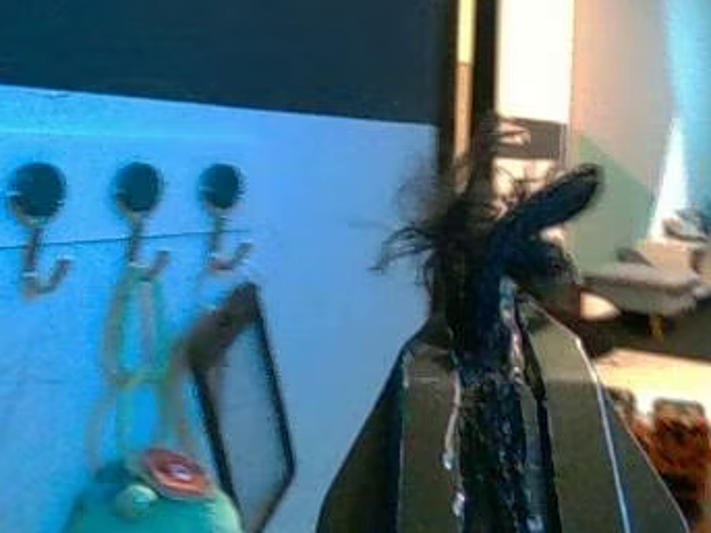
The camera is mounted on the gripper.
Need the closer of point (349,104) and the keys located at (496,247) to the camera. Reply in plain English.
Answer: The keys located at (496,247) is the nearer one.
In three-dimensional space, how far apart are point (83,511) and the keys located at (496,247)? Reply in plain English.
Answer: roughly 23.6 centimetres
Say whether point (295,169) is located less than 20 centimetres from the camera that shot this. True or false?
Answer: False.
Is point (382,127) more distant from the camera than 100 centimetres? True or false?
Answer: False.
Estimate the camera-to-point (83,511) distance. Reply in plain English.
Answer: Estimated at 29.1 centimetres.
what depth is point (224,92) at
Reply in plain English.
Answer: Its depth is about 34.7 centimetres.
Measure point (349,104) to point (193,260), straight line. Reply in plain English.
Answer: approx 12.9 centimetres
